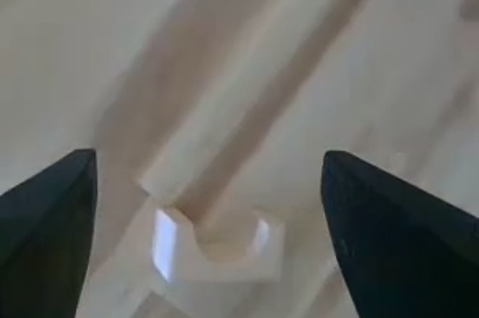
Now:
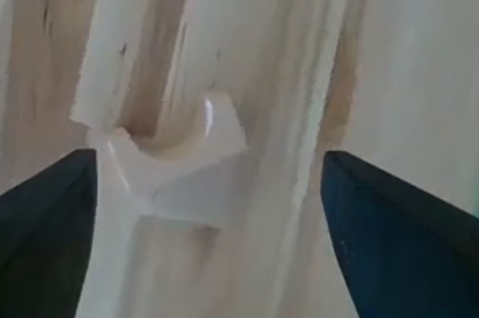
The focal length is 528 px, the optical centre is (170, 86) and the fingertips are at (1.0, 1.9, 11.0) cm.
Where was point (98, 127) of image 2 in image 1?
[157, 197]
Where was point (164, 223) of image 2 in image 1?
[174, 310]
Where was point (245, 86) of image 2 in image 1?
[289, 219]
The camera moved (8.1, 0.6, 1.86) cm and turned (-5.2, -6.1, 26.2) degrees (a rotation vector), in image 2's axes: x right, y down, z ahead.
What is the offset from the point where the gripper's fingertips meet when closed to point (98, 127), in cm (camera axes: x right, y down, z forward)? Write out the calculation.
Same point in image 1: (157, 197)
Lens distortion: small
Without the rotation = (157, 197) rotated by (5.2, 6.1, -26.2) degrees = (251, 132)
Disparity in x = 251 − 98 = 153 px
Pixels from centre = 251 − 170 = 81 px
Depth = (focal length × move right − pixels from centre × move ahead) ÷ disparity = (528 × 8.1 − 81 × 1.86) ÷ 153 = (4276.8 − 150.66) ÷ 153 = 4126.14 ÷ 153 = 27.0 cm
Right of the camera = (x − centre x) × depth ÷ focal length = (98 − 170) × 27.0 ÷ 528 = -3.7 cm
Down from the camera = (y − centre y) × depth ÷ focal length = (127 − 86) × 27.0 ÷ 528 = 2.1 cm
From the fingertips = (right, down, depth) − fingertips = (-3.7, 2.1, 27.0) − (1.0, 1.9, 11.0) = (-4.7, 0.2, 16.0) cm
Between the fingers? no
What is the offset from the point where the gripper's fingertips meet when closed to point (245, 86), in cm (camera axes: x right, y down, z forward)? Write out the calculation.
Same point in image 1: (289, 219)
Lens distortion: small
Without the rotation = (289, 219) rotated by (5.2, 6.1, -26.2) degrees = (383, 94)
Disparity in x = 383 − 245 = 138 px
Pixels from centre = 383 − 170 = 213 px
Depth = (focal length × move right − pixels from centre × move ahead) ÷ disparity = (528 × 8.1 − 213 × 1.86) ÷ 138 = (4276.8 − 396.18) ÷ 138 = 3880.62 ÷ 138 = 28.1 cm
Right of the camera = (x − centre x) × depth ÷ focal length = (245 − 170) × 28.1 ÷ 528 = 4.0 cm
Down from the camera = (y − centre y) × depth ÷ focal length = (86 − 86) × 28.1 ÷ 528 = 0.0 cm
From the fingertips = (right, down, depth) − fingertips = (4.0, 0.0, 28.1) − (1.0, 1.9, 11.0) = (3.0, -1.9, 17.1) cm
Between the fingers? no
